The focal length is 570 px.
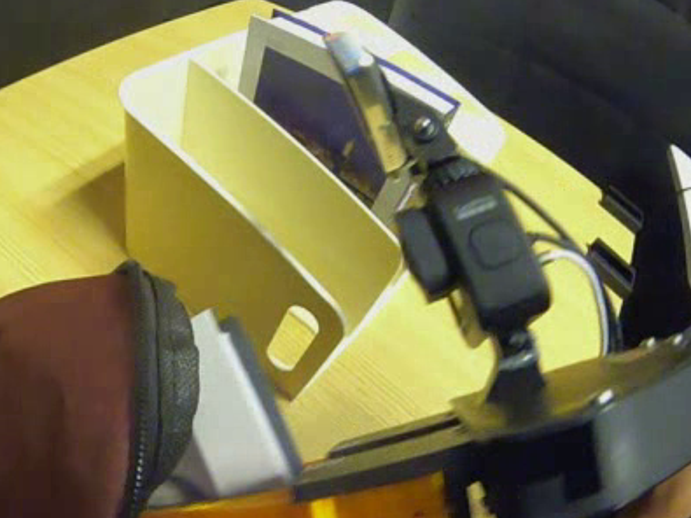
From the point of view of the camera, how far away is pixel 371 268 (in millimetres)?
435

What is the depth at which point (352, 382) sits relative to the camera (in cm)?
47.6

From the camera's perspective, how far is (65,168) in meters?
0.49

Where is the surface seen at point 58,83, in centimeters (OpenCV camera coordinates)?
(-31.1, -24.6, 56.9)

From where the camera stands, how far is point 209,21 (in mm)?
728

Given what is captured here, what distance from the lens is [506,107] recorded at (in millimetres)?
1276

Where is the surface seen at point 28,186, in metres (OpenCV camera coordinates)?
(-0.291, -0.086, 0.465)

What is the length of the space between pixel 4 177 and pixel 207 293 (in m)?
0.25

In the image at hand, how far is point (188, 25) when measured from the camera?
0.71 metres

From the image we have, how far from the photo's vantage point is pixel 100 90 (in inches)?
22.91

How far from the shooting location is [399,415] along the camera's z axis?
474mm

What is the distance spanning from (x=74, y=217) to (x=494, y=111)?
3.550 ft

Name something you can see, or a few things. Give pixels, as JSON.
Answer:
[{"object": "cream bookshelf", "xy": [238, 212]}]

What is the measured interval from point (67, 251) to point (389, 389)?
31.5 cm
